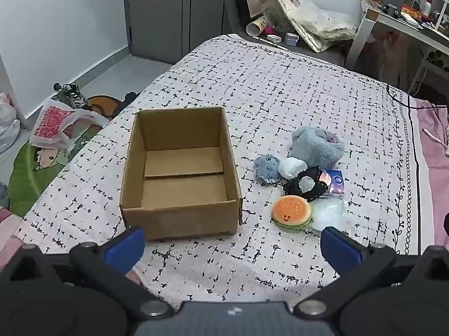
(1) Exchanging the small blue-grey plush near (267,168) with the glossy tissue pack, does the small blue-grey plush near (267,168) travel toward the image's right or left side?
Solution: right
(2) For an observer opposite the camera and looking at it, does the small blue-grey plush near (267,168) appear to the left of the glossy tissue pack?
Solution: no
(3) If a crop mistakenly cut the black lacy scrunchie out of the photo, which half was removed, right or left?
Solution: right
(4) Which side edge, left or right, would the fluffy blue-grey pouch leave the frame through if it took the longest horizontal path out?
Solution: left
